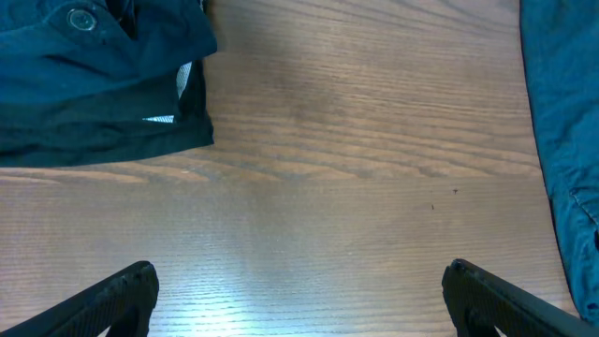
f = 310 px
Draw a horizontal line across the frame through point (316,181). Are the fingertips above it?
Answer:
No.
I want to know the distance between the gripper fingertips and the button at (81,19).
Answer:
It's 9.4in.
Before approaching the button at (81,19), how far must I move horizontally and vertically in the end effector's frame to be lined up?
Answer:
Move 6.1in to the left and 2.9in up.
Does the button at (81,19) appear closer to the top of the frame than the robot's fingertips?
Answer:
Yes.
